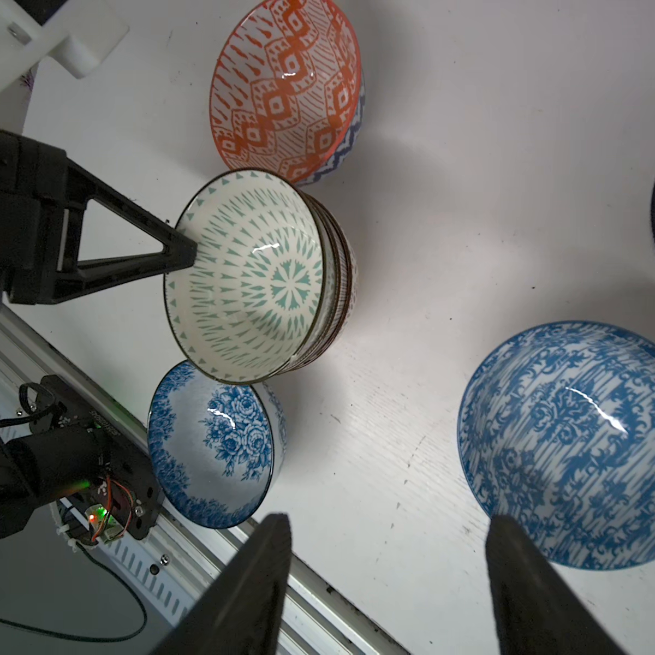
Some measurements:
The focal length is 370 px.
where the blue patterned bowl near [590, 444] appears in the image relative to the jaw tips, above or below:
above
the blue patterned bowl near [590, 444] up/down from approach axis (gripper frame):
7.1 cm down
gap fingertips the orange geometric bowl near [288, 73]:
30.2 cm
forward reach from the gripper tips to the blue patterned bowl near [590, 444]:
10.7 cm
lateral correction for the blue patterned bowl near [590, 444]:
right
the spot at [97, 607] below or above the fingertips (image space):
below
